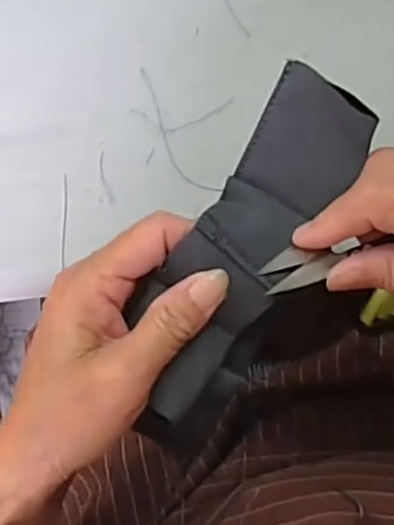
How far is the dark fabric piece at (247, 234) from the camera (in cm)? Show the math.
Opposite edges: (352, 94), (136, 427)
Physical size: about 16.2 cm
Size in pixels = sqrt((352 - 136)^2 + (427 - 94)^2) = 397 px
Focal length: about 640 px
Distance from the camera = focal length * physical size / size in pixels = 640 * 16.2 / 397 = 26.1 cm
